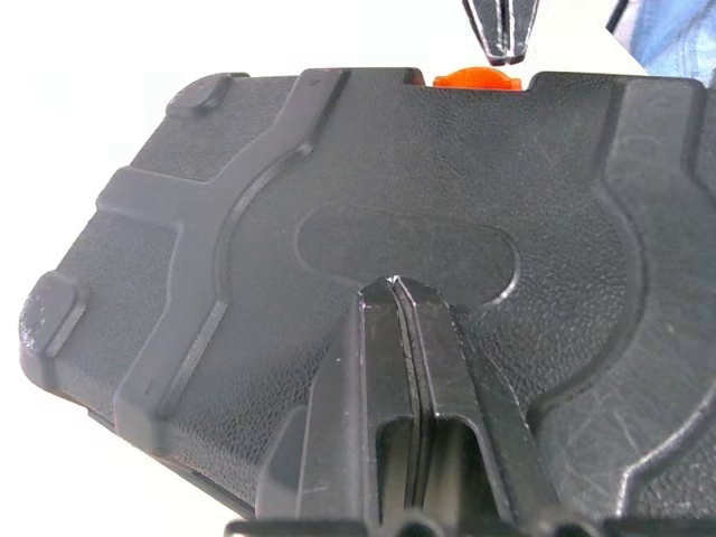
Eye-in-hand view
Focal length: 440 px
1. Tell me how far into the scene the orange latch at column 474, row 77 sits, measured from the camera. (in millimetres) Say it as you would aloud.
One hundred thirty-two millimetres.
2. Which is nearer to the camera, would you say: pixel column 326, row 411 or pixel column 195, row 239?
Pixel column 326, row 411.
3. camera to pixel column 181, row 357 distance pls
(in millimetres) Say it as you would aloud.
One hundred nineteen millimetres.
